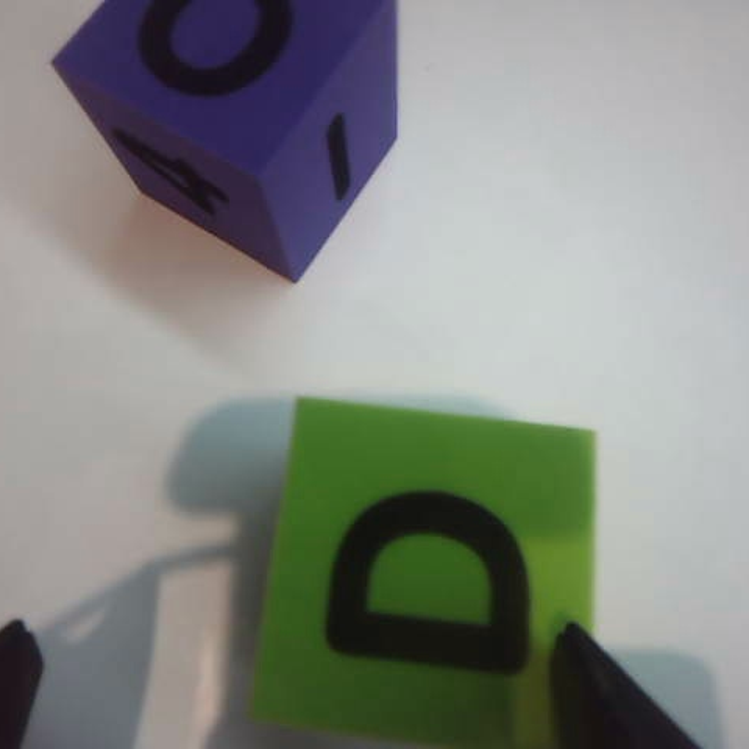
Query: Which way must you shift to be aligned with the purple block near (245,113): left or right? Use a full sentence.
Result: Compared with the jaws, the purple block near (245,113) is off to the left.
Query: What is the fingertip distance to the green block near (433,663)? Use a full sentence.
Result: The separation between the fingertips and the green block near (433,663) measures 2.5 centimetres.
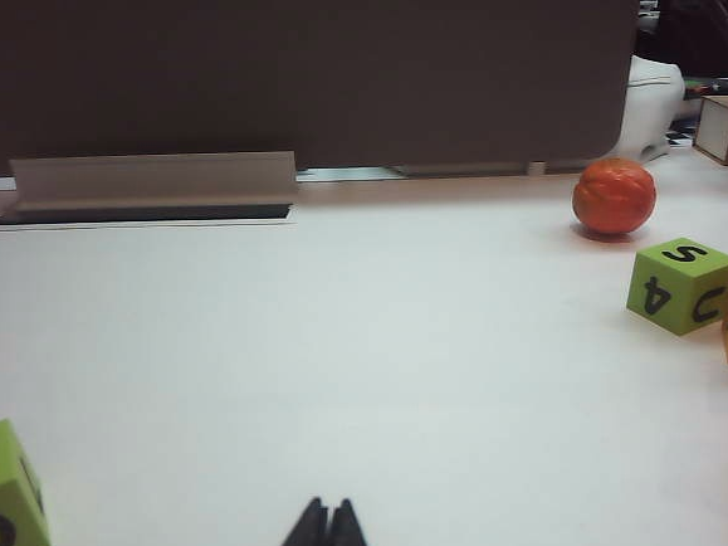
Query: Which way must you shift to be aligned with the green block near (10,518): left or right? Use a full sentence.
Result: Compared with the jaws, the green block near (10,518) is off to the left.
